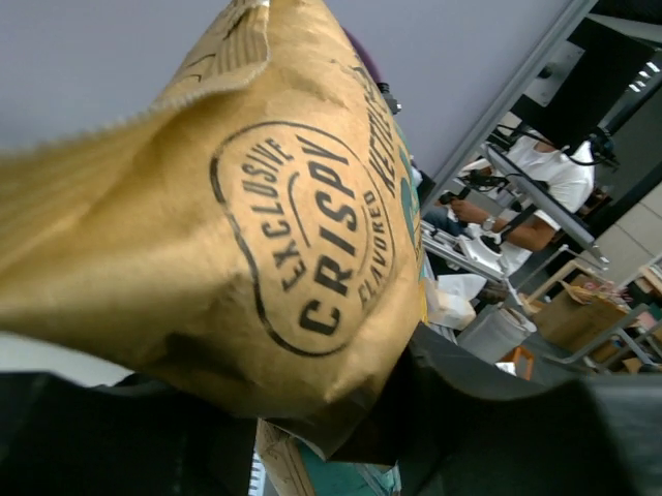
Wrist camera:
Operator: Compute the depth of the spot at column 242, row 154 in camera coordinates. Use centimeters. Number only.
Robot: 7.1
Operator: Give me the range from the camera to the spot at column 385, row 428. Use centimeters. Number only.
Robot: 10.3
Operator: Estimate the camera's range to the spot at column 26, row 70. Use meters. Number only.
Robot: 0.682
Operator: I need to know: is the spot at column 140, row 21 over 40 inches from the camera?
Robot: no
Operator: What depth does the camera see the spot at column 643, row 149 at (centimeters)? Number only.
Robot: 326.8
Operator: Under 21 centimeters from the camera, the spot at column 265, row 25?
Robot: yes
